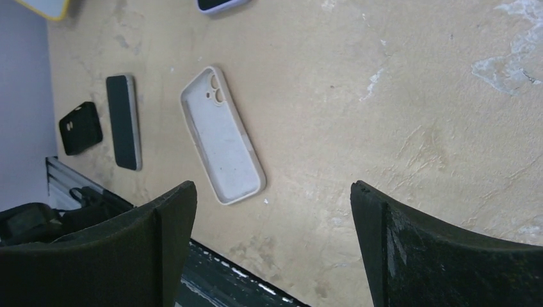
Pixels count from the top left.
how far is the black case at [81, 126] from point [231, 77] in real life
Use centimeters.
about 38.7 centimeters
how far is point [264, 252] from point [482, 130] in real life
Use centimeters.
about 23.8 centimeters
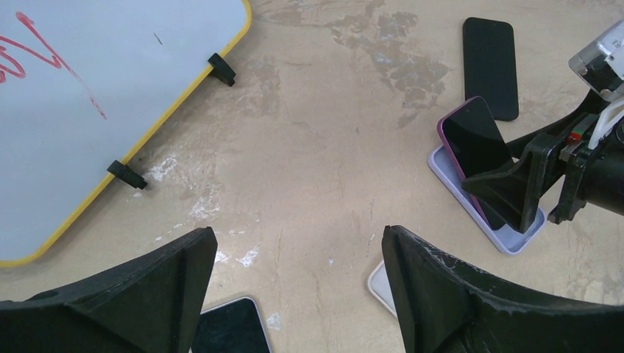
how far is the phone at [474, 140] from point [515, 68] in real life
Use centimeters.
about 16.7 centimeters
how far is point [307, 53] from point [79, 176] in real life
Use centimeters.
about 28.2 centimeters
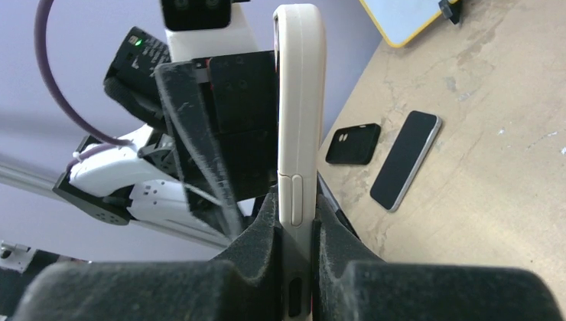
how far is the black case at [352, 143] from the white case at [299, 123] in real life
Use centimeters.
about 54.0 centimeters
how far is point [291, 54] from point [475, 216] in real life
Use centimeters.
about 32.9 centimeters
